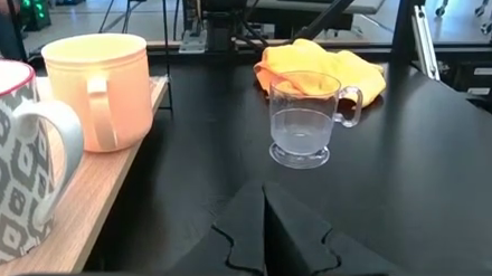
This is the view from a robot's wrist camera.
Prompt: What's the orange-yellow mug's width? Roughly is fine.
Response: Width-wise, the orange-yellow mug comes in at 8cm.

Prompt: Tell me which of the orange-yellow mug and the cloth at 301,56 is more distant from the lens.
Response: Between the orange-yellow mug and the cloth at 301,56, the more distant from the lens is the cloth.

